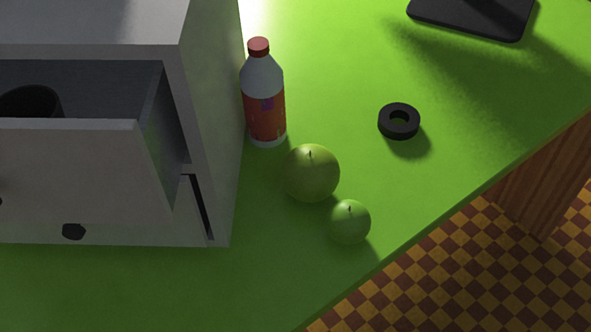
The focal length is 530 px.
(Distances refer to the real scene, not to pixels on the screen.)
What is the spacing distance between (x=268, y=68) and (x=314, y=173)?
15.7 cm

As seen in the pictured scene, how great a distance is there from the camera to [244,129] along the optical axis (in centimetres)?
85.3

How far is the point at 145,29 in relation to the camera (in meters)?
0.468

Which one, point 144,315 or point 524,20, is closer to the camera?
point 144,315

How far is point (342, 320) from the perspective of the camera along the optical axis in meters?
1.385

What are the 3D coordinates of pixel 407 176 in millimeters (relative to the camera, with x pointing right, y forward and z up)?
(167, 794, -15)

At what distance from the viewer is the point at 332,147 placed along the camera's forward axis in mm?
832

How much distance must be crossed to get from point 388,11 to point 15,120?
30.71 inches

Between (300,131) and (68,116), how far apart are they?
35.6cm

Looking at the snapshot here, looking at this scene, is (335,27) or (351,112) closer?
(351,112)

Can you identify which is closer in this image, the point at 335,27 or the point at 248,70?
the point at 248,70

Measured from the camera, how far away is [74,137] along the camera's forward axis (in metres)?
0.432

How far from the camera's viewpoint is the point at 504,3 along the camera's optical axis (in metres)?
1.030

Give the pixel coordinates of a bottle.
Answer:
(263, 95)

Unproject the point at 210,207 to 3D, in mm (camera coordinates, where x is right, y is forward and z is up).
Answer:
(-104, 652, -51)

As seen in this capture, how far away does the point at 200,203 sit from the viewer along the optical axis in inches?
26.45

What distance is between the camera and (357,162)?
2.666ft

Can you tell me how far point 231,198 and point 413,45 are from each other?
47.1cm
